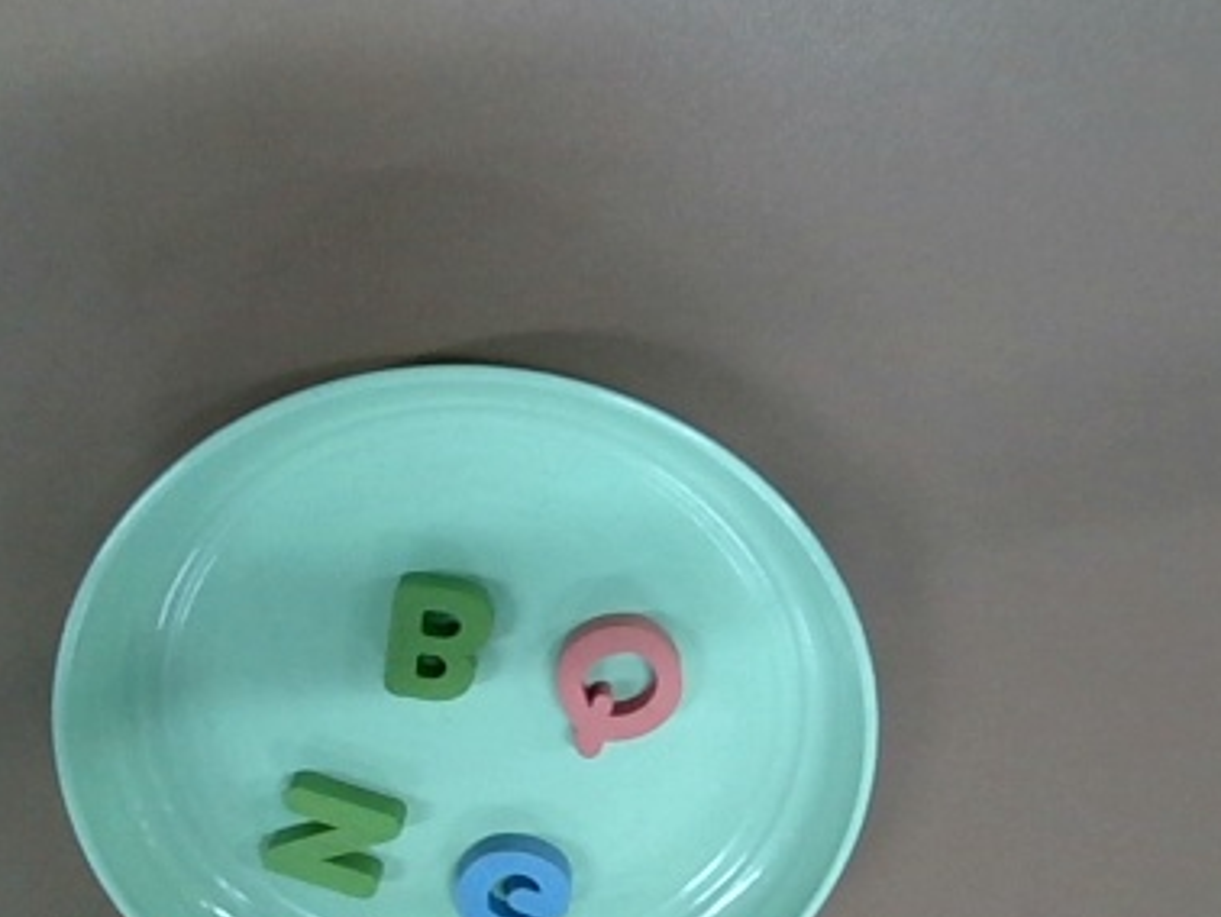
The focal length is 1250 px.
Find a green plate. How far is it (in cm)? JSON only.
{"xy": [224, 647], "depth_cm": 31.2}
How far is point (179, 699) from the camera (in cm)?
31.4
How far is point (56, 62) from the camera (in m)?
0.264
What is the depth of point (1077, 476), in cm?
31.3
